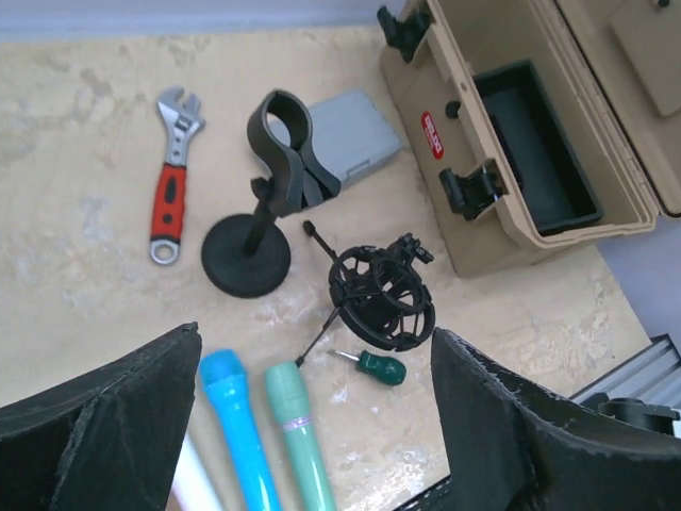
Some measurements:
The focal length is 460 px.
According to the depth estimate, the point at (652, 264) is 75.5 centimetres from the camera.
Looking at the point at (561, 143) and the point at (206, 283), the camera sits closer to the point at (206, 283).
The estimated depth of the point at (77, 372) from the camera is 46.2 centimetres.
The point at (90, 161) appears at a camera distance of 55.0 centimetres.
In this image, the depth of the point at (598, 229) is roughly 56.9 centimetres.
